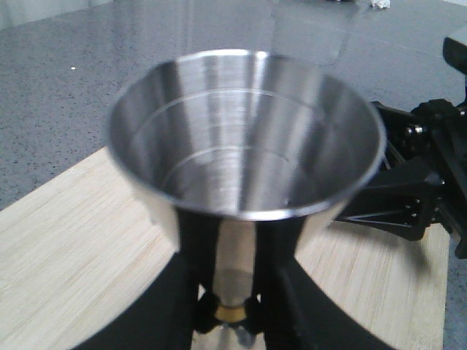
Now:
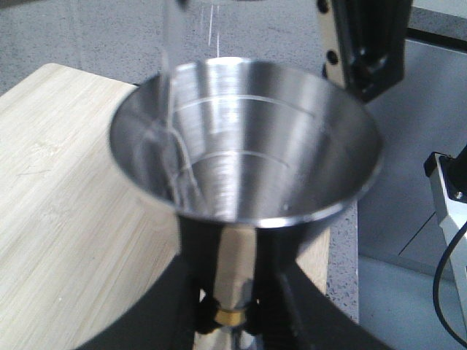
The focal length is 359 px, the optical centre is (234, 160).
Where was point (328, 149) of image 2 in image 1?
moved
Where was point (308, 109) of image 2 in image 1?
moved
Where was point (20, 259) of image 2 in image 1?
[156, 259]
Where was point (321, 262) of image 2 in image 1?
[438, 325]
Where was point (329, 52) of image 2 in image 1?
moved
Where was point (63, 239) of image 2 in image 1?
hidden
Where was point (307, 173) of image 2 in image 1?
moved
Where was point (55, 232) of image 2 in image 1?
hidden
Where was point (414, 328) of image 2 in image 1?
out of view
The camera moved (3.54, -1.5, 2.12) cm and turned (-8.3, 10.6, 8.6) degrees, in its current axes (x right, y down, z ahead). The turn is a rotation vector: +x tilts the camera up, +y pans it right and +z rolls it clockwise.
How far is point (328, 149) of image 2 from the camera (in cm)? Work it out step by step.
Same point in image 1: it moved, so can't triangulate
Depth ≈ 11.2 cm
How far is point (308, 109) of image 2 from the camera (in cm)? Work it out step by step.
Same point in image 1: it moved, so can't triangulate
Depth ≈ 11.5 cm
